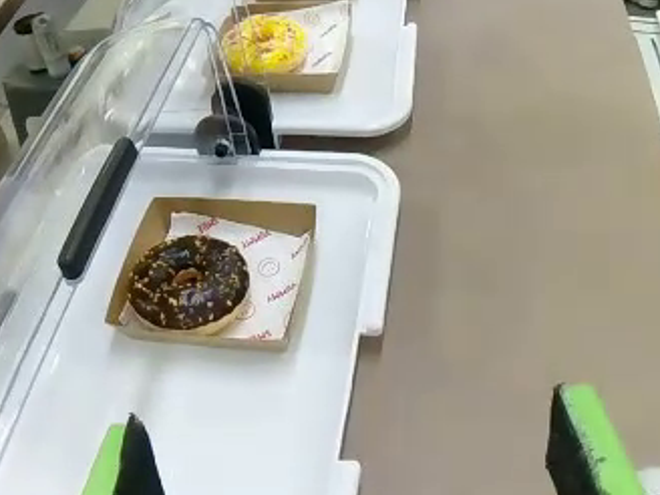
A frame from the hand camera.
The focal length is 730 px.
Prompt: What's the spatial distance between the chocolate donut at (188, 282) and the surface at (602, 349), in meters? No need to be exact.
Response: about 0.32 m

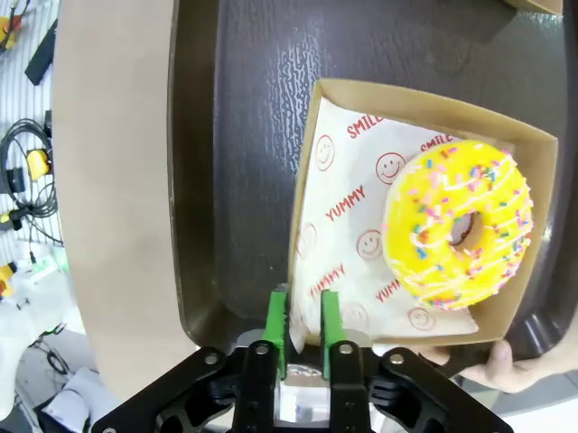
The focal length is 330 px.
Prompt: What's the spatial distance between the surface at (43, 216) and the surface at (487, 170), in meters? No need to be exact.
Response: about 0.82 m

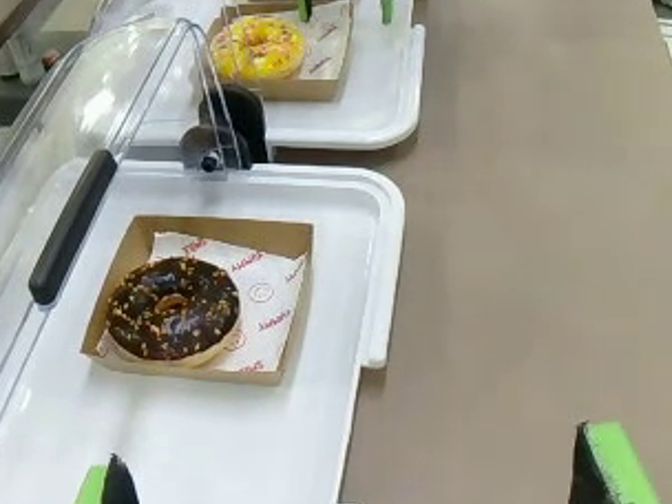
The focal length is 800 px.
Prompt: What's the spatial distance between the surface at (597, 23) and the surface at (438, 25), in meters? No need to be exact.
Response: about 0.17 m

